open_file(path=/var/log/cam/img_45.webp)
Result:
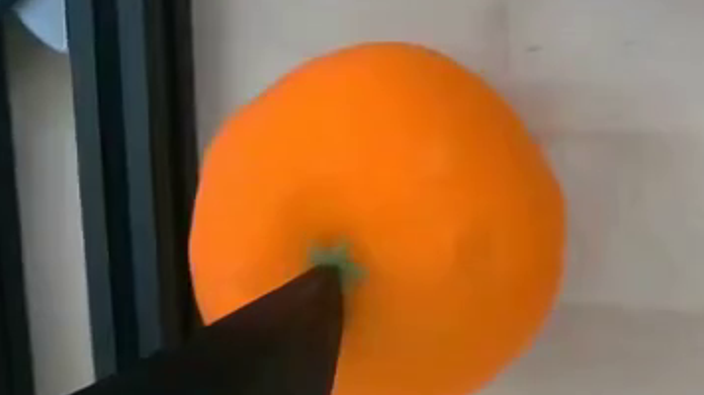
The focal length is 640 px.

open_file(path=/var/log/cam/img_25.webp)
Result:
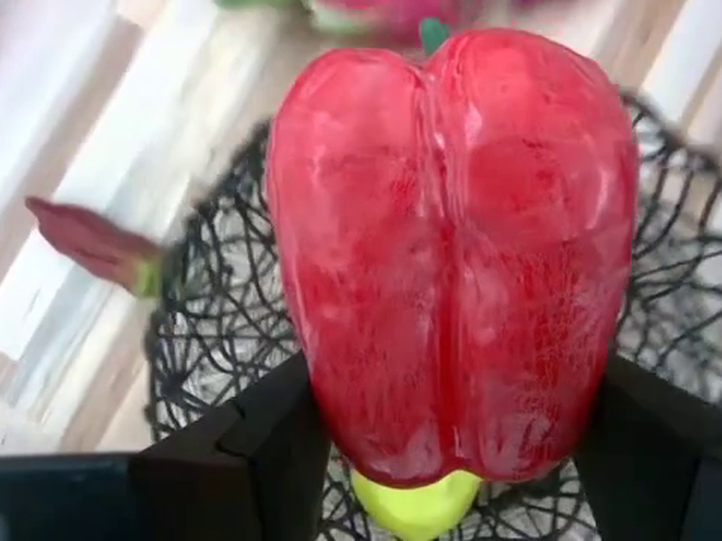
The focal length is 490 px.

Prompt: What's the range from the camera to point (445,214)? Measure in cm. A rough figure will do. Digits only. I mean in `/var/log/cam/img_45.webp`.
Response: 11

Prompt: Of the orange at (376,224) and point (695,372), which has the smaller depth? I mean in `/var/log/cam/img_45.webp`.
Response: orange at (376,224)

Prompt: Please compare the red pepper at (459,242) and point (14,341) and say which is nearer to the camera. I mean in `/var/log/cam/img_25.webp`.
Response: red pepper at (459,242)

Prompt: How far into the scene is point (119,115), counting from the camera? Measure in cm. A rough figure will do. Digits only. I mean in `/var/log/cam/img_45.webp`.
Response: 17

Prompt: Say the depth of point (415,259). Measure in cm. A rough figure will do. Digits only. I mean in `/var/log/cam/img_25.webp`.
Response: 7

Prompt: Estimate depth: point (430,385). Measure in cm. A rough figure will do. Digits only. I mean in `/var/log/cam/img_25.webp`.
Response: 8

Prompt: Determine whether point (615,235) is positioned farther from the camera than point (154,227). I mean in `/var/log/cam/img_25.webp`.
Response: No.

